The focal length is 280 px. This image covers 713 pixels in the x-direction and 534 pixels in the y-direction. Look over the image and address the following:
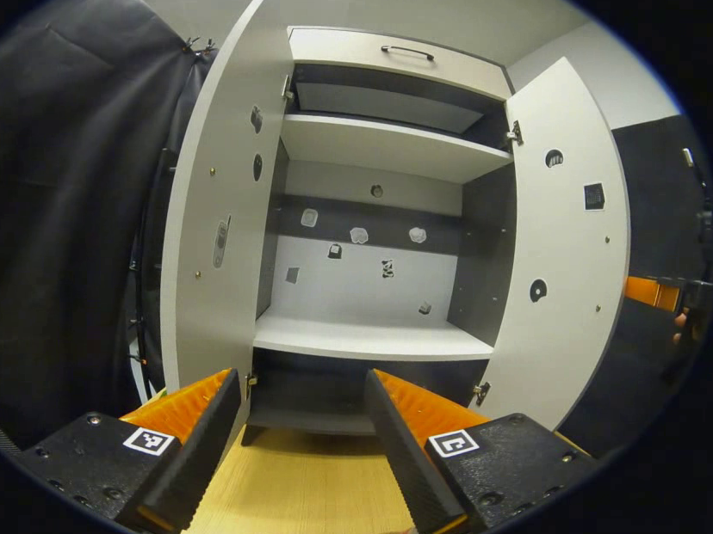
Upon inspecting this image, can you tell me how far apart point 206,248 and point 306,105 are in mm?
621

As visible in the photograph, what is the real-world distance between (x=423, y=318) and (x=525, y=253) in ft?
1.264

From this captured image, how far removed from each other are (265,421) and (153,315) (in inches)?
20.04

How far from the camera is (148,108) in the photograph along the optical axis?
0.487m

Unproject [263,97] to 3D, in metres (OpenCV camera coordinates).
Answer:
(-0.107, -0.243, 0.270)

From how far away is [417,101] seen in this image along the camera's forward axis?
542 mm

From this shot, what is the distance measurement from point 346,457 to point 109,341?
689mm

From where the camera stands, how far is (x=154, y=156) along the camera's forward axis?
569 millimetres

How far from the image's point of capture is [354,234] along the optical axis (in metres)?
0.690

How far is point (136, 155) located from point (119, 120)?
0.130 m

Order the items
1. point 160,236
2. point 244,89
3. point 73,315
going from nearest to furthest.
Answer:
point 244,89, point 73,315, point 160,236

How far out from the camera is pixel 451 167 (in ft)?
1.929

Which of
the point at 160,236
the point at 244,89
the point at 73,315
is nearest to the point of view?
the point at 244,89

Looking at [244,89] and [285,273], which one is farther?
[285,273]

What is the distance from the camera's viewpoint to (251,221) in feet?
1.065

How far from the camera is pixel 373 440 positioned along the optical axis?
55.0 centimetres

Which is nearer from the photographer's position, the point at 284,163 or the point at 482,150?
the point at 482,150

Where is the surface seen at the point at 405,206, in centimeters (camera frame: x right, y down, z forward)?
(13.1, -17.6, 69.8)

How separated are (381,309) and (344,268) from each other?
16.1 cm

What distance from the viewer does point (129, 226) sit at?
53.7 centimetres

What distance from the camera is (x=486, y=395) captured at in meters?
0.420

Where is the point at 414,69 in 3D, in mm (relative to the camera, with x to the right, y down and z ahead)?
(144, -446, 414)
